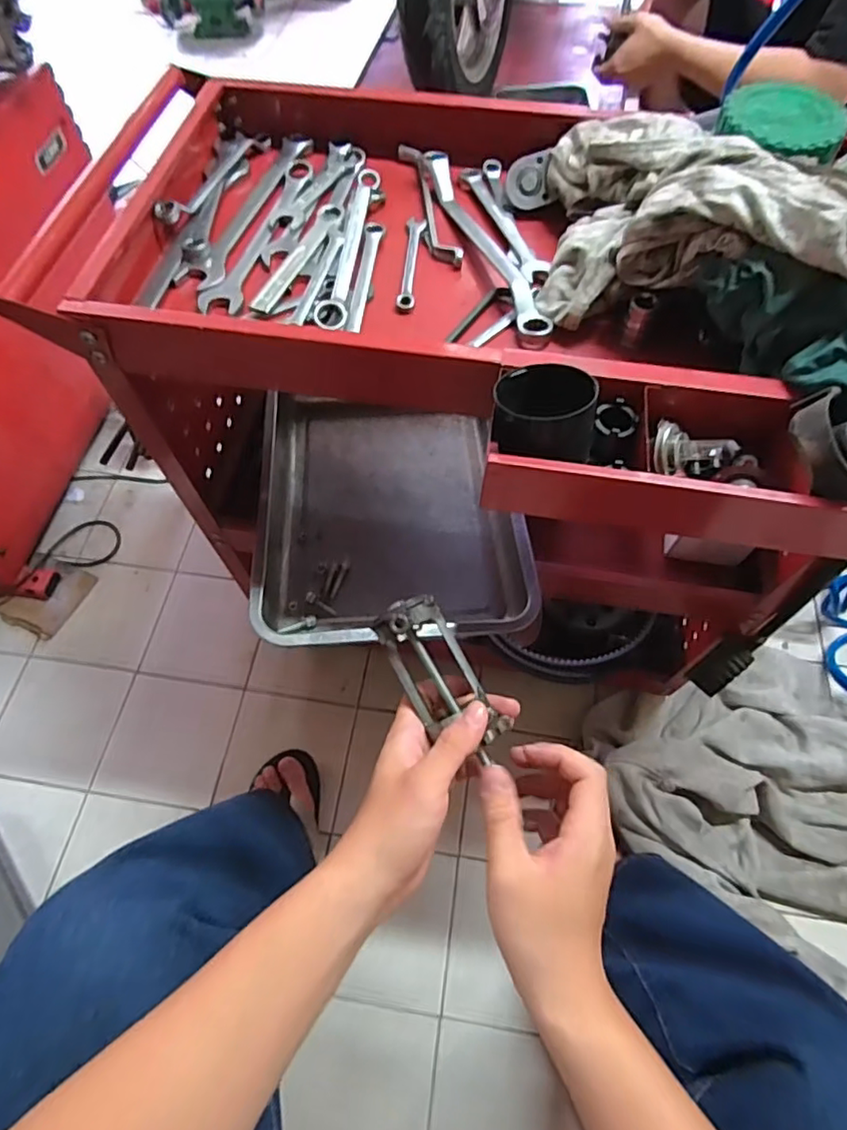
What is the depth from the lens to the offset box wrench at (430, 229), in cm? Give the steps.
Opposite edges: (403, 145), (454, 269)
Physical size across the line of sight ≈ 12.9 cm
Size in pixels = sqrt((454 - 403)^2 + (269 - 145)^2) = 134 px
Focal length ≈ 590 px
Distance from the camera = focal length * physical size / size in pixels = 590 * 12.9 / 134 = 56.8 cm
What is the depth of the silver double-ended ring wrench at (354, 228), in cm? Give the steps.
Opposite edges: (367, 168), (326, 330)
Physical size across the line of sight ≈ 14.9 cm
Size in pixels = sqrt((367 - 326)^2 + (330 - 168)^2) = 167 px
Distance from the camera = focal length * physical size / size in pixels = 590 * 14.9 / 167 = 52.6 cm
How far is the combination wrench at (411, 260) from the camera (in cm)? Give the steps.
Opposite edges: (417, 220), (404, 314)
Physical size across the line of sight ≈ 8.7 cm
Size in pixels = sqrt((417 - 404)^2 + (314 - 220)^2) = 95 px
Distance from the camera = focal length * physical size / size in pixels = 590 * 8.7 / 95 = 54.0 cm
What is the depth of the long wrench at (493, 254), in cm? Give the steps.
Opposite edges: (429, 152), (544, 344)
Physical size across the line of sight ≈ 20.2 cm
Size in pixels = sqrt((544 - 429)^2 + (344 - 152)^2) = 224 px
Distance from the camera = focal length * physical size / size in pixels = 590 * 20.2 / 224 = 53.2 cm
